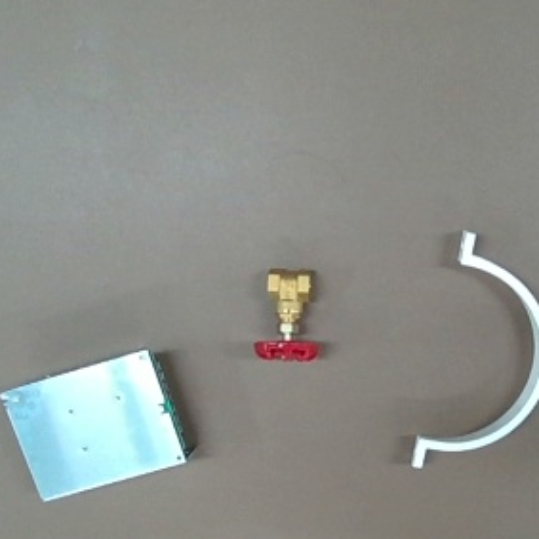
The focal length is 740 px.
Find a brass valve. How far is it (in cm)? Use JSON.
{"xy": [290, 286], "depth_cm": 58.9}
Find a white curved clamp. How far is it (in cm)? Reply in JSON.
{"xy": [484, 437], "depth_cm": 61.0}
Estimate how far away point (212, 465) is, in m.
0.644
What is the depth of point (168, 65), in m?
0.584
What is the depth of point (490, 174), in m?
0.594
